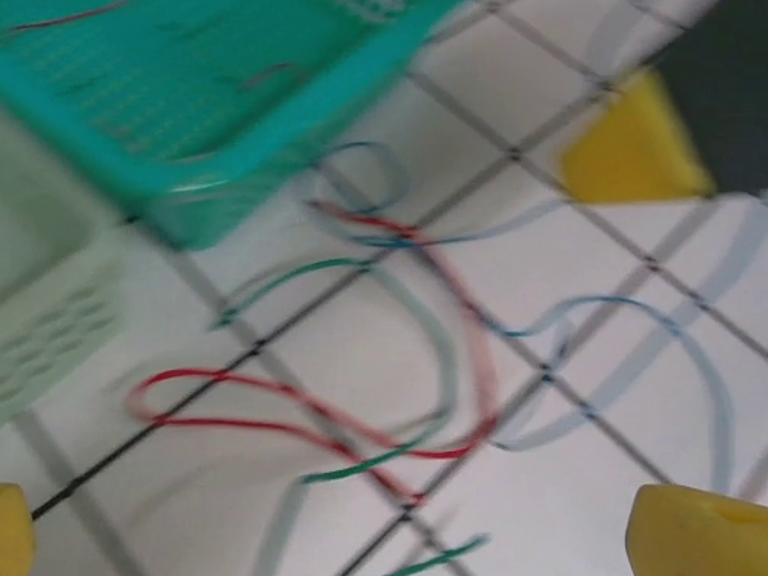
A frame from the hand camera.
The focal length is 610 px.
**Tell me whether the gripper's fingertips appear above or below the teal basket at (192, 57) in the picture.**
below

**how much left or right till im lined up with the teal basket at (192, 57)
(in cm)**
left 8.4 cm

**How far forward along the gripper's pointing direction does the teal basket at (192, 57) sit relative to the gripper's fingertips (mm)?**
334 mm

